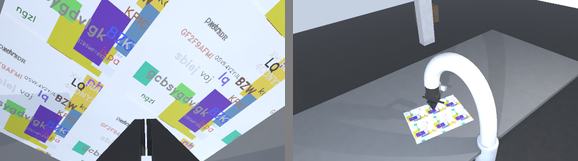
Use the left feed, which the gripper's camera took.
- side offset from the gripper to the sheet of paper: 0.5 cm to the left
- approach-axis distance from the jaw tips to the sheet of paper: 6.0 cm
